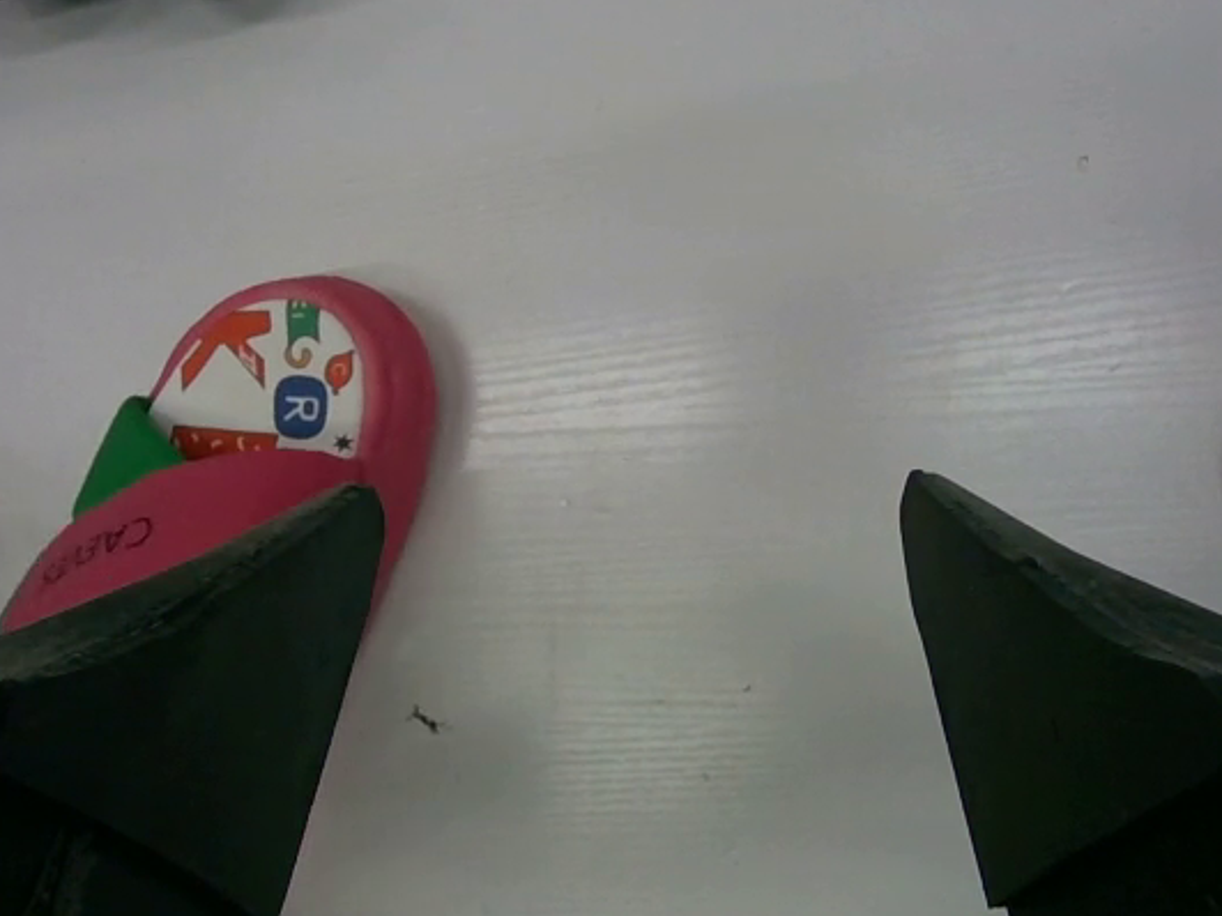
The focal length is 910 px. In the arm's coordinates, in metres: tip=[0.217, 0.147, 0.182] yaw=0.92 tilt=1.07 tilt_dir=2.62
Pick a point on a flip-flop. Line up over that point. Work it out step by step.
Flip-flop: pixel (293, 394)
Where the gripper would land: (769, 524)
Gap right in the picture ≈ -0.152 m
Gap up in the picture ≈ 0.044 m
Picture right, in the arm's axes = (cos(yaw), sin(yaw)) = (cos(0.92), sin(0.92)) = (0.606, 0.796)
Picture up, in the arm's axes = (-sin(yaw), cos(yaw)) = (-0.796, 0.606)
Move = gap right · picture right + gap up · picture up = -0.152 · (0.606, 0.796) + 0.044 · (-0.796, 0.606) = (-0.127, -0.094) m
Target = tip + move = (0.217, 0.147) + (-0.127, -0.094) = (0.090, 0.053) m
Length of the move = √((-0.127)² + (-0.094)²) = 0.158 m
Lined up before moving (within 0.02 m)? 0.158 ≥ 0.02, so no
